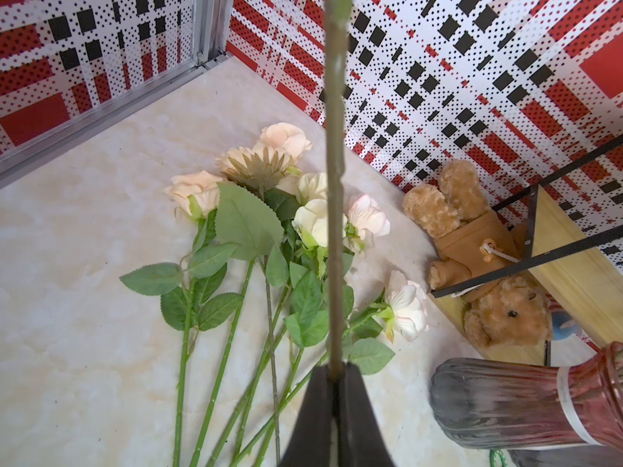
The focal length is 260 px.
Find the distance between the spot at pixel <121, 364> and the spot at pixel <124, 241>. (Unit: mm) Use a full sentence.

A straight line from the spot at pixel <121, 364> to the spot at pixel <124, 241> would be 117 mm long.

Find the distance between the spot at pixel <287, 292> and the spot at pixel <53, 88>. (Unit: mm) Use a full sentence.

A straight line from the spot at pixel <287, 292> to the spot at pixel <53, 88> would be 360 mm long.

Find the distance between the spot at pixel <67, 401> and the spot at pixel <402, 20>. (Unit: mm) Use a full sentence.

A straight line from the spot at pixel <67, 401> to the spot at pixel <402, 20> would be 559 mm long.

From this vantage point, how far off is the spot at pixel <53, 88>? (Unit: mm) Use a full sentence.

The distance from the camera to the spot at pixel <53, 88> is 337 mm.

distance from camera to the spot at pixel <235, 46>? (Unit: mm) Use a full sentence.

The estimated depth of the spot at pixel <235, 46> from the camera is 514 mm.

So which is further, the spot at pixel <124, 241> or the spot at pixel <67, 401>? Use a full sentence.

Comparing the spot at pixel <67, 401> and the spot at pixel <124, 241>, the more distant object is the spot at pixel <124, 241>.

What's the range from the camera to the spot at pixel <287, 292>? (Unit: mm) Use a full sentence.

The estimated depth of the spot at pixel <287, 292> from the camera is 346 mm.

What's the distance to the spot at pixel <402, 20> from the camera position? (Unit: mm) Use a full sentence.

In camera coordinates, the spot at pixel <402, 20> has a depth of 374 mm.

